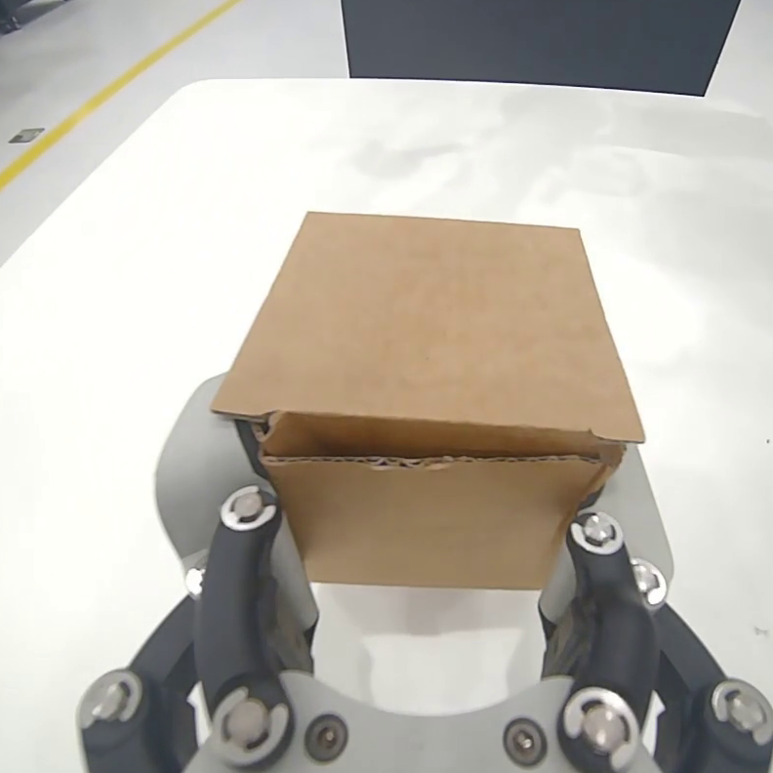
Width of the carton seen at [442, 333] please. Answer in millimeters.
84 millimeters
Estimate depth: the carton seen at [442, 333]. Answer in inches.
4.1 inches
